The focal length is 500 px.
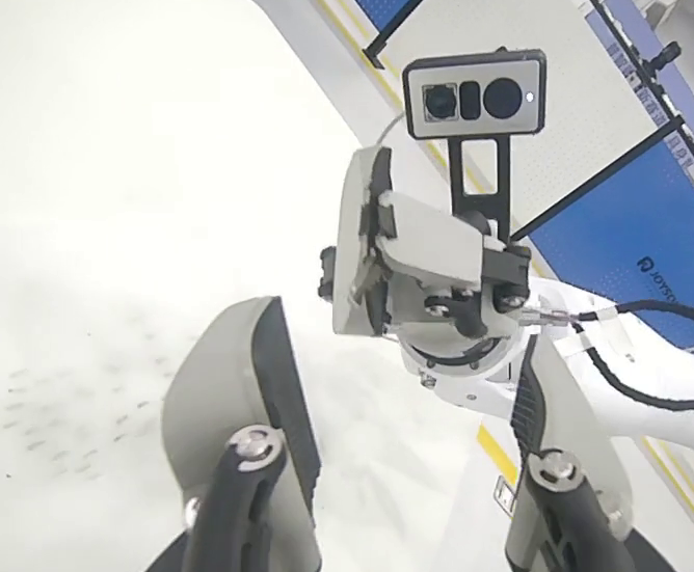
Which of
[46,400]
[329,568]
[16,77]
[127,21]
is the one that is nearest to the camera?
[46,400]

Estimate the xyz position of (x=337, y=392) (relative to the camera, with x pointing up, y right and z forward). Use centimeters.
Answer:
(-8.9, -0.9, 41.6)

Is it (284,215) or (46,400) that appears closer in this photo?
(46,400)

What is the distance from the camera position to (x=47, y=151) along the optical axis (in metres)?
0.352

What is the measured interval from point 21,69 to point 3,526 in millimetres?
300

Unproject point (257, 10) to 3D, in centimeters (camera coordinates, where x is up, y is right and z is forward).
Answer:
(35.3, -11.4, 70.1)

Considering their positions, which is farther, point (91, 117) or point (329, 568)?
point (91, 117)

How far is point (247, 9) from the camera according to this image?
678 millimetres

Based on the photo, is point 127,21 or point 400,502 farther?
point 127,21

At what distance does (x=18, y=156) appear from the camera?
0.335 m

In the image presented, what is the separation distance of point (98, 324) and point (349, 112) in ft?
7.936

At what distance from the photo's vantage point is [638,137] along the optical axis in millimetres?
2651

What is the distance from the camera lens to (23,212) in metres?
0.316

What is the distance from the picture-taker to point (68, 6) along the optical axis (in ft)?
1.455

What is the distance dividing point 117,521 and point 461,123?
26.3cm

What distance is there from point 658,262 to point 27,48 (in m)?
3.174

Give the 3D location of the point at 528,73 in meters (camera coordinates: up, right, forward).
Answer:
(0.096, 0.081, 0.226)

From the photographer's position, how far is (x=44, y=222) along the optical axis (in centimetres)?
32.1

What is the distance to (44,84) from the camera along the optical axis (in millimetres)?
381

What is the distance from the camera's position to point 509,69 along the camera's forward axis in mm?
228

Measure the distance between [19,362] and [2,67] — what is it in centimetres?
21.4

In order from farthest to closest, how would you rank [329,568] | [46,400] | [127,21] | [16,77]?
[127,21] > [16,77] > [329,568] > [46,400]

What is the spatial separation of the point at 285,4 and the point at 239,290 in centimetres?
269.7
